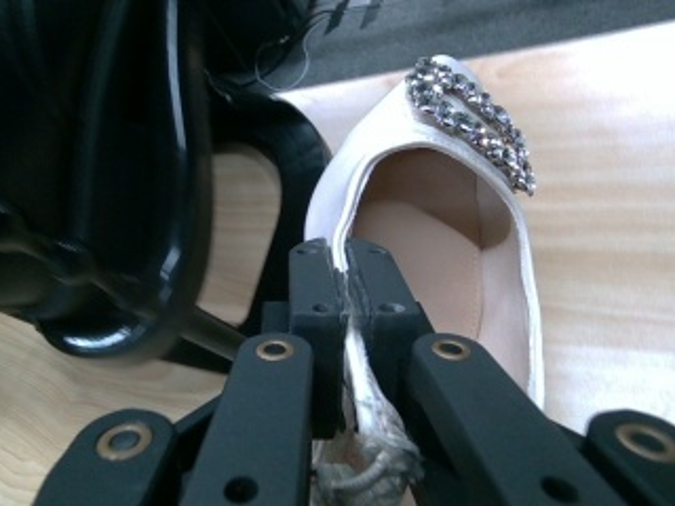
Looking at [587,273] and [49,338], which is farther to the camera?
[587,273]

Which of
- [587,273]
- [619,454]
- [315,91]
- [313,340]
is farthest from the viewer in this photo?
[315,91]

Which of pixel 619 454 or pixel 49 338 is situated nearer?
pixel 619 454

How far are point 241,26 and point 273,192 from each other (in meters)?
1.403

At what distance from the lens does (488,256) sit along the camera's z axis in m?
0.181

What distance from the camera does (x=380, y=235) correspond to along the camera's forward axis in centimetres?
17.0

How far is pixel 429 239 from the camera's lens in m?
0.174

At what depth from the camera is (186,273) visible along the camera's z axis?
18.7 cm

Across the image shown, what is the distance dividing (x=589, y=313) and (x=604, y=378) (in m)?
0.030

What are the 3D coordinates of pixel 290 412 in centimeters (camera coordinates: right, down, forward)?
(-0.6, 2.1, 6.0)

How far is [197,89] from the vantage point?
0.193 meters

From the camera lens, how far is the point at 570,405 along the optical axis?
206 millimetres

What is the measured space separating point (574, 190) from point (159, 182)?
208mm

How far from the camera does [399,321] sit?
0.082m

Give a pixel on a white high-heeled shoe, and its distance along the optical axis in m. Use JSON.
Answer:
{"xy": [444, 243], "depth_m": 0.176}

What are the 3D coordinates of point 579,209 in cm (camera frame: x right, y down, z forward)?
(12.2, -2.2, 24.4)

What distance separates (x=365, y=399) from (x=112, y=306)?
15.3cm

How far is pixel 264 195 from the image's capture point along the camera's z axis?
349 mm
